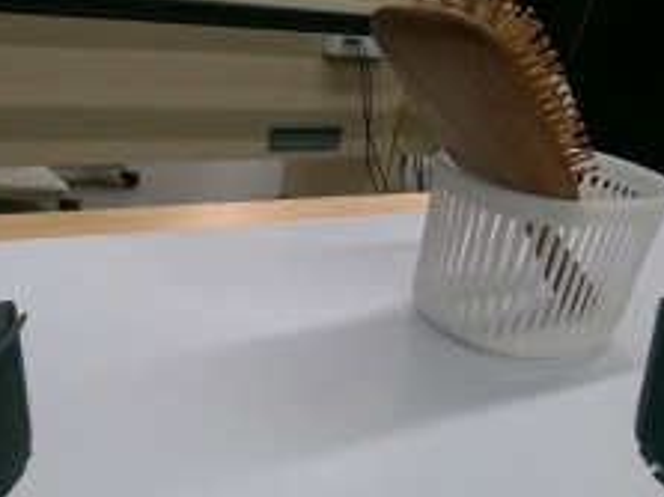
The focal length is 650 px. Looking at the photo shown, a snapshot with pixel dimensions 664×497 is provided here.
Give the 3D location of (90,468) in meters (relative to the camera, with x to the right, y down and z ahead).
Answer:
(-0.093, 0.085, 0.236)

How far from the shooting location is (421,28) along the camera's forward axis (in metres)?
0.278

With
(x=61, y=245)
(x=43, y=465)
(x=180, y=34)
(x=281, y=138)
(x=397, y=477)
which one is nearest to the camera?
(x=43, y=465)

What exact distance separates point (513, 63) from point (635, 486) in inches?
7.25

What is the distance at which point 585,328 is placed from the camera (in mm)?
366

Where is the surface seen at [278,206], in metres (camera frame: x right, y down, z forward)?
(-0.050, -0.037, 0.585)

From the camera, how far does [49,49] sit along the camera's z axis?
4.247 feet

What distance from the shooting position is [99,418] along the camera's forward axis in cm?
26.3

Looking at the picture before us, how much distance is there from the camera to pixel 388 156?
1.824 metres

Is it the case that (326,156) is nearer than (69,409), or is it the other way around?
(69,409)

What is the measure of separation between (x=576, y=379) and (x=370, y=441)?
138 millimetres

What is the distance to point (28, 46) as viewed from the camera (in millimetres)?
1271

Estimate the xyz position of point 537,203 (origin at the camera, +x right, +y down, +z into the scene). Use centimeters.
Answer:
(9.6, -2.1, 32.1)

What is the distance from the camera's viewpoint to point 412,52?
0.292m

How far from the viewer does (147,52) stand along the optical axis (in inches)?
54.97

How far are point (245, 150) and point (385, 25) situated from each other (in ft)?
4.489

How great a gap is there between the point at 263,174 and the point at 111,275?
2.132m

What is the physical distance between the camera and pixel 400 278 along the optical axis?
0.441 metres

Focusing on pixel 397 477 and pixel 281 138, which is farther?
pixel 281 138

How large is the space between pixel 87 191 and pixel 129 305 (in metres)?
1.849

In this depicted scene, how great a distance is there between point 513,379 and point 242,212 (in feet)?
0.952

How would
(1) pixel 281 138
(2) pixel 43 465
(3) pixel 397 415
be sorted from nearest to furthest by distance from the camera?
(2) pixel 43 465 < (3) pixel 397 415 < (1) pixel 281 138

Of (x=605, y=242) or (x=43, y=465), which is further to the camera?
(x=605, y=242)
